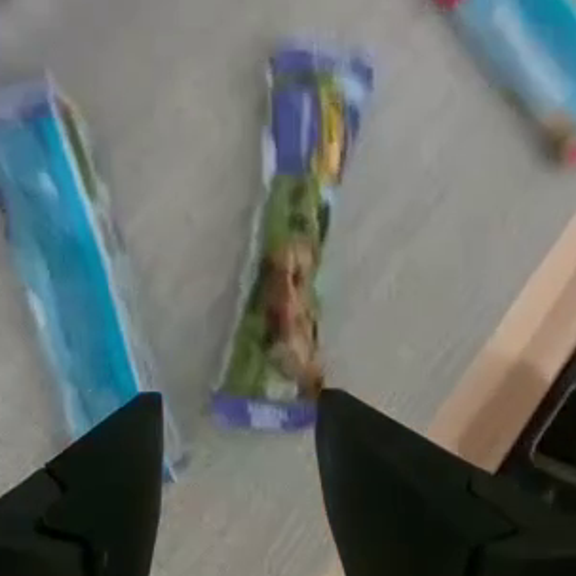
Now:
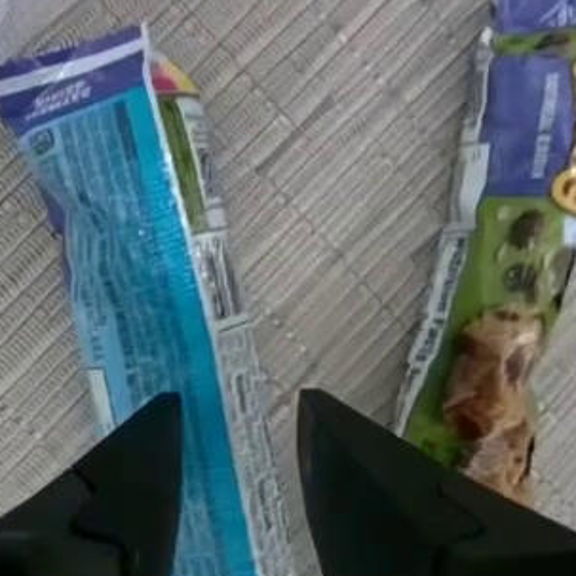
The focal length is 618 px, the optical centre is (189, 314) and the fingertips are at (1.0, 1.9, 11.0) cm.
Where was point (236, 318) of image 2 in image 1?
[121, 256]
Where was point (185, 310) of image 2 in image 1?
[88, 252]
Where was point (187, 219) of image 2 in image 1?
[85, 191]
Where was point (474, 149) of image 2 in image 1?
[267, 146]
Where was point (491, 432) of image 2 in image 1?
[287, 318]
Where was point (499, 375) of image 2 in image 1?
[288, 283]
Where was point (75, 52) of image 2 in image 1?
[3, 82]
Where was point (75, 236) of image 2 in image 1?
[13, 208]
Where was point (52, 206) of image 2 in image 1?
out of view
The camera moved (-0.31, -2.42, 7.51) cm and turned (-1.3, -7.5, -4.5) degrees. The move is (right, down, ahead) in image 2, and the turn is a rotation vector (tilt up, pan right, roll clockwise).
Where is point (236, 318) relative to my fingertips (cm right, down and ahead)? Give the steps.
Same point in image 1: (121, 256)
Lens distortion: small
Without the rotation = (121, 256) rotated by (1.3, 7.5, 4.5) degrees = (207, 240)
Shift in y = 240 - 318 = -78 px
Pixels from centre = 240 - 314 = -74 px
Depth = (focal length * move down - pixels from centre * move ahead) / shift = (618 * (-2.42) - (-74) * 7.51) / (-78) = (-1495.56 - (-555.74)) / (-78) = -939.82 / (-78) = 12.0 cm
Right of the camera = (x - centre x) * depth / focal length = (236 - 189) * 12.0 / 618 = 0.9 cm
Down from the camera = (y - centre y) * depth / focal length = (318 - 314) * 12.0 / 618 = 0.1 cm
From the fingertips = (right, down, depth) - fingertips = (0.9, 0.1, 12.0) - (1.0, 1.9, 11.0) = (-0.1, -1.8, 1.0) cm
Between the fingers? no
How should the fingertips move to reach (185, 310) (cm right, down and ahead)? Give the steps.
Same point in image 1: (88, 252)
Lens distortion: small
Without the rotation = (88, 252) rotated by (1.3, 7.5, 4.5) degrees = (175, 234)
Shift in y = 234 - 310 = -76 px
Pixels from centre = 234 - 314 = -80 px
Depth = (focal length * move down - pixels from centre * move ahead) / shift = (618 * (-2.42) - (-80) * 7.51) / (-76) = (-1495.56 - (-600.8)) / (-76) = -894.76 / (-76) = 11.8 cm
Right of the camera = (x - centre x) * depth / focal length = (185 - 189) * 11.8 / 618 = -0.1 cm
Down from the camera = (y - centre y) * depth / focal length = (310 - 314) * 11.8 / 618 = -0.1 cm
From the fingertips = (right, down, depth) - fingertips = (-0.1, -0.1, 11.8) - (1.0, 1.9, 11.0) = (-1.1, -2.0, 0.8) cm
Between the fingers? maybe
